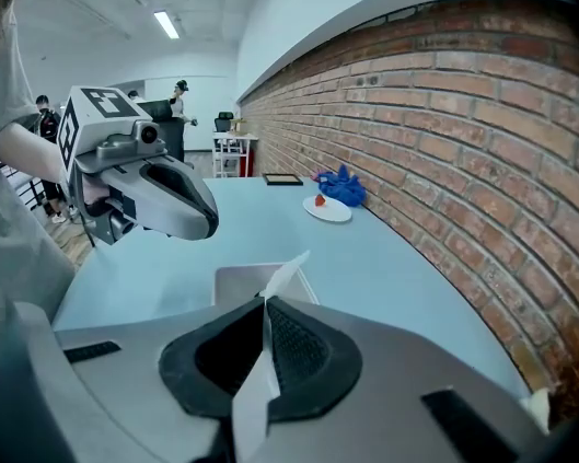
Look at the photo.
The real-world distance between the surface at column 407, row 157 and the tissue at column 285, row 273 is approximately 51.0 cm.
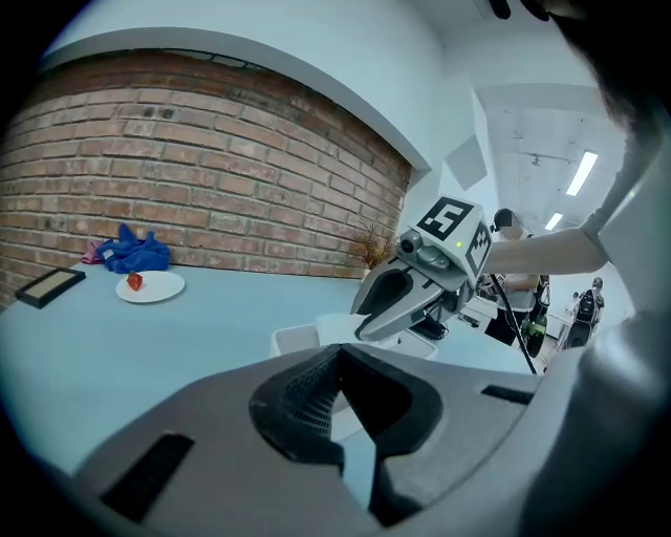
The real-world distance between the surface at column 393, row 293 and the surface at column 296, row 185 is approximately 48.3 cm.
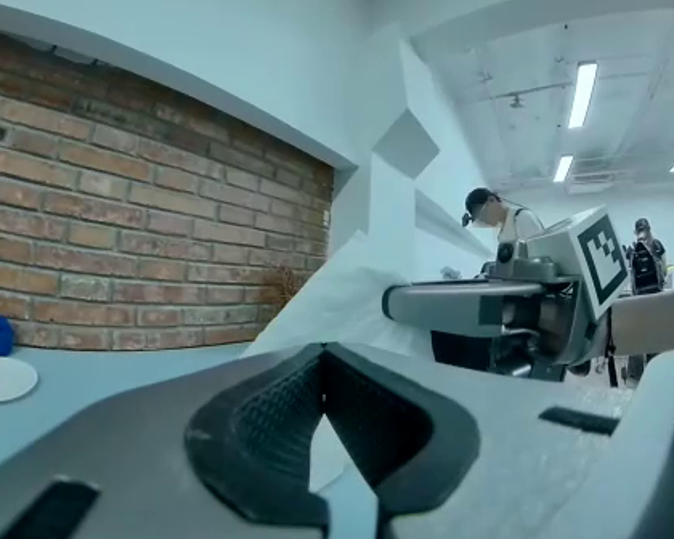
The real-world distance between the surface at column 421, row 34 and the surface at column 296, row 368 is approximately 142.6 cm.
